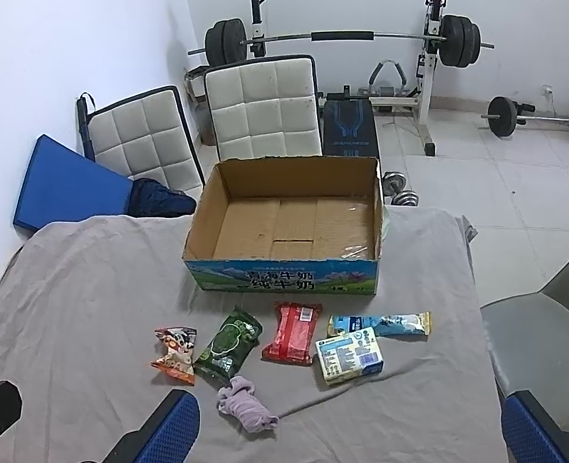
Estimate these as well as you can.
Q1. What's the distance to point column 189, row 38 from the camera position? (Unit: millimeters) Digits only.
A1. 1809

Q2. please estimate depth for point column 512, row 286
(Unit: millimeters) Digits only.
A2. 1179

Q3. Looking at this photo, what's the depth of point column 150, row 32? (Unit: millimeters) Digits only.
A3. 1367

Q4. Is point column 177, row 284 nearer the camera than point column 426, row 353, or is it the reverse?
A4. point column 426, row 353

